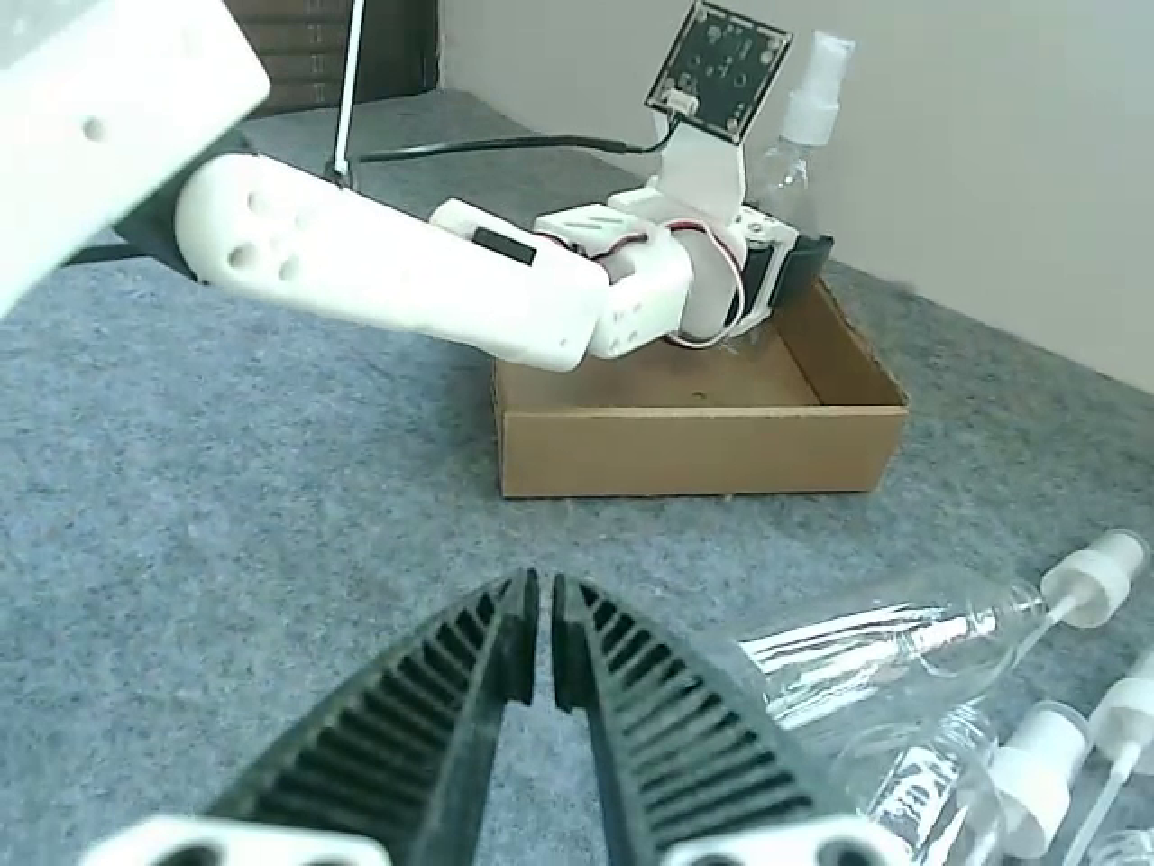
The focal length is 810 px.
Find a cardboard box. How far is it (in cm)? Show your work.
Pixel: (815, 428)
Endpoints: (494, 393), (898, 385)
Apparent size = √((898 − 494)² + (393 − 385)²) = 404 px
Real size ≈ 15.6 cm
Distance from the camera = focal length × real size / apparent size = 810 × 15.6 / 404 = 31.3 cm
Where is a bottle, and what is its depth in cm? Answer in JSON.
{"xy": [915, 776], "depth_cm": 22.1}
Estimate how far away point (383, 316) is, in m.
0.218
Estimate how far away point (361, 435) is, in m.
0.330
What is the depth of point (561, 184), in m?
0.581
